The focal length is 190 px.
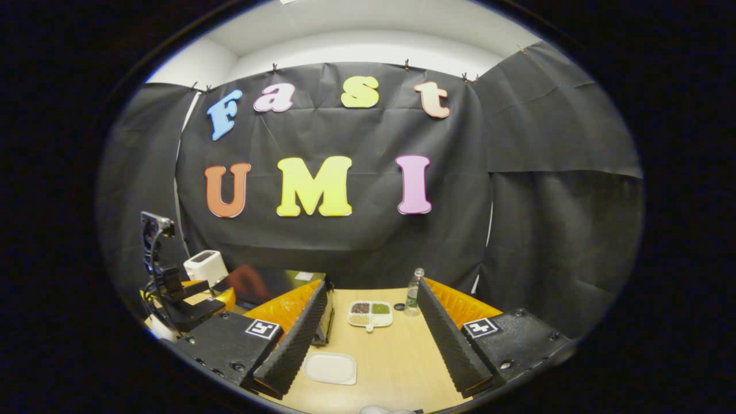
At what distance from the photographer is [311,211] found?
0.791 metres

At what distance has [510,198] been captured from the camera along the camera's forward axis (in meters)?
0.662

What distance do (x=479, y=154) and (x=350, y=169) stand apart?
0.660m

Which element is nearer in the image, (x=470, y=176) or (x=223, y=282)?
(x=223, y=282)

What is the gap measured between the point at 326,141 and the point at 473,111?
802 millimetres

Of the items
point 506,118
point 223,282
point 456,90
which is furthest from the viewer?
point 456,90

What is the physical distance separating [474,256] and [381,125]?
90.0 centimetres

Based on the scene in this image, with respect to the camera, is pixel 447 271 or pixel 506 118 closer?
pixel 506 118

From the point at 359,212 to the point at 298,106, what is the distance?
67.0cm

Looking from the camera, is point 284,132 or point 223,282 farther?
point 284,132

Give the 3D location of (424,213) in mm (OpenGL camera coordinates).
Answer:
(261, -11, -819)

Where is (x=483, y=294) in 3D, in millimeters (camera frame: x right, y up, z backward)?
(670, -547, -796)

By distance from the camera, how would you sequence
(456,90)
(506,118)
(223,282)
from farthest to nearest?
(456,90) > (506,118) > (223,282)

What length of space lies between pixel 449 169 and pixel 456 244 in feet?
1.407

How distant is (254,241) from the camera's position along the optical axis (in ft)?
2.454

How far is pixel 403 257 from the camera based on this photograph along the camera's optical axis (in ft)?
2.761

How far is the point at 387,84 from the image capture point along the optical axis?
726 mm

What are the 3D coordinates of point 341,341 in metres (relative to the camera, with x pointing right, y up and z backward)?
(-0.084, -0.476, -0.440)

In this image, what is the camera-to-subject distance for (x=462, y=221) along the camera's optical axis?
828 mm

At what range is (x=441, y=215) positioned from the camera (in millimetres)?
826

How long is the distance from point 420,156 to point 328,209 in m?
0.495

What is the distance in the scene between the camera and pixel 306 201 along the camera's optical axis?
784 millimetres

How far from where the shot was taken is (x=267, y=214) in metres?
0.751
